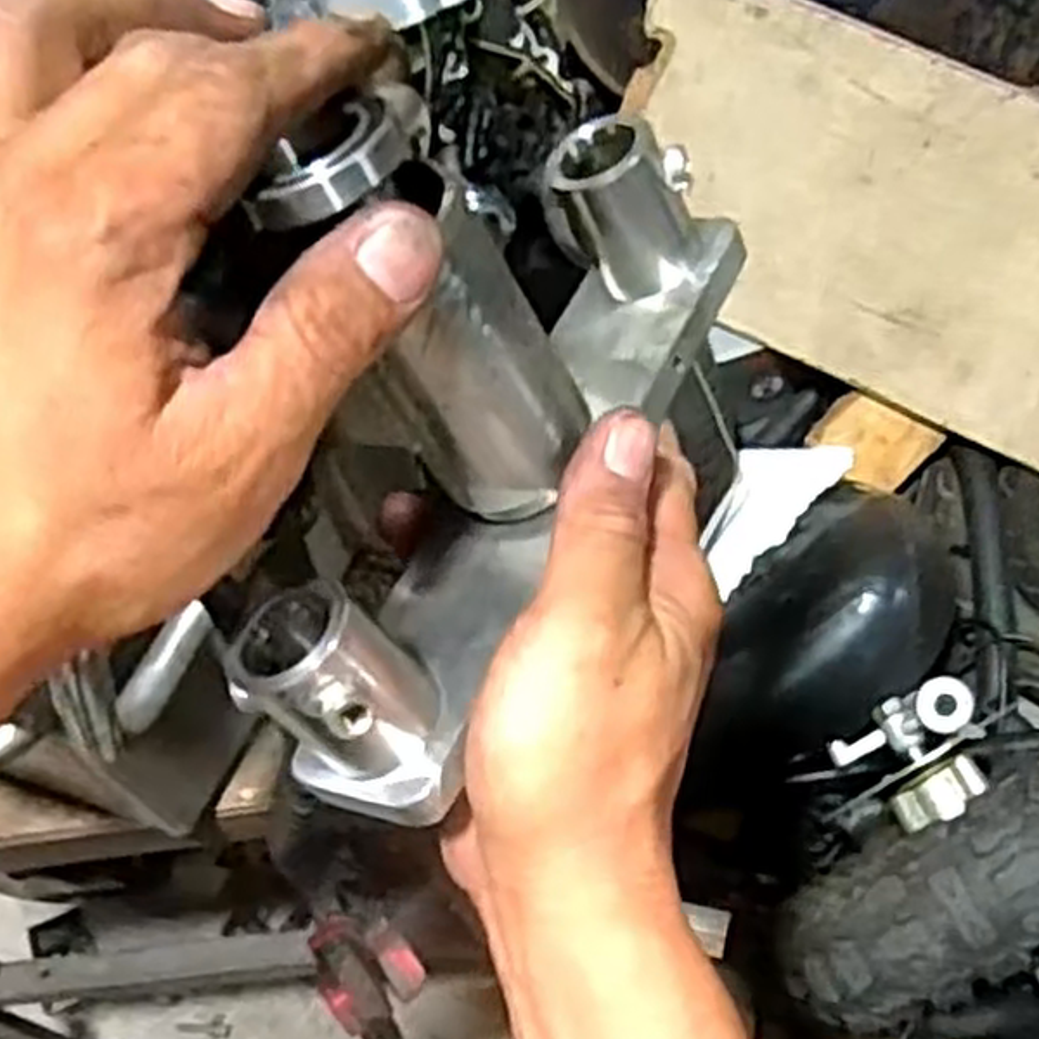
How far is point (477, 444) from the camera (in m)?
0.276
